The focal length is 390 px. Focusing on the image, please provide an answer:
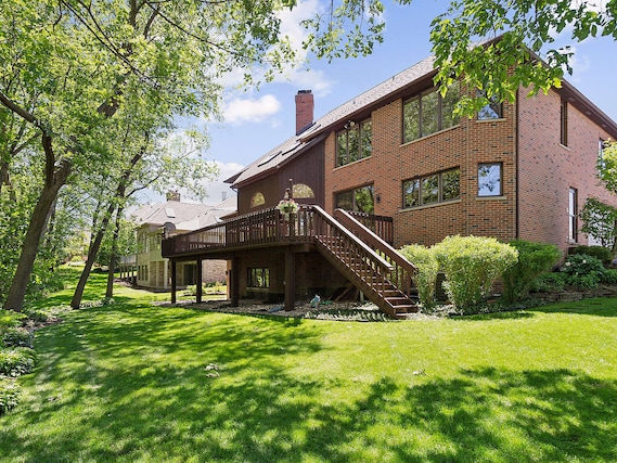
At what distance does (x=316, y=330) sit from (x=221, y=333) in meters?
2.30

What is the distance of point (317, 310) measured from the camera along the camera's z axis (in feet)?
37.2

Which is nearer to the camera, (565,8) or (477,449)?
(477,449)

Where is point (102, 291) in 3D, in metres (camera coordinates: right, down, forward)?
(-17.11, 4.95, 31.87)

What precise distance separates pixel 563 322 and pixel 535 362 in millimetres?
2683

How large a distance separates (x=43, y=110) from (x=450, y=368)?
10.6 metres

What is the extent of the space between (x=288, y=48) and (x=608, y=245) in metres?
13.6

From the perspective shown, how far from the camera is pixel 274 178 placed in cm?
1947

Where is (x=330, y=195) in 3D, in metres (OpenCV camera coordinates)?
(0.97, -1.61, 17.63)

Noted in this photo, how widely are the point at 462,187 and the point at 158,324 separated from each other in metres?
10.1

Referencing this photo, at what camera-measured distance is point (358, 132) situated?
54.7 ft

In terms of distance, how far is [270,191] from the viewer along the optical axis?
1992cm

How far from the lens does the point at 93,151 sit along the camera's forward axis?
32.1ft

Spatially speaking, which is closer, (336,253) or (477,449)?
(477,449)

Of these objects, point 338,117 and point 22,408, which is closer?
point 22,408

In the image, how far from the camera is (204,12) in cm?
1107

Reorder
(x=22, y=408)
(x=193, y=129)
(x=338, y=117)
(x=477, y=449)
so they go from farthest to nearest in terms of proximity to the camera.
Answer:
(x=193, y=129)
(x=338, y=117)
(x=22, y=408)
(x=477, y=449)

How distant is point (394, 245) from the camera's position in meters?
14.4

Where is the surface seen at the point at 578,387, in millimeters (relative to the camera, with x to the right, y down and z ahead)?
(2940, 1702, 4356)

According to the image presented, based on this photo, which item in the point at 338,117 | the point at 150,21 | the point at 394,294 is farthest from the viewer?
the point at 338,117

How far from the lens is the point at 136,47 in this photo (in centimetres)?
1047

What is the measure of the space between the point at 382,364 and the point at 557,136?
42.6 ft

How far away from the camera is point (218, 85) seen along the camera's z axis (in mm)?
15330
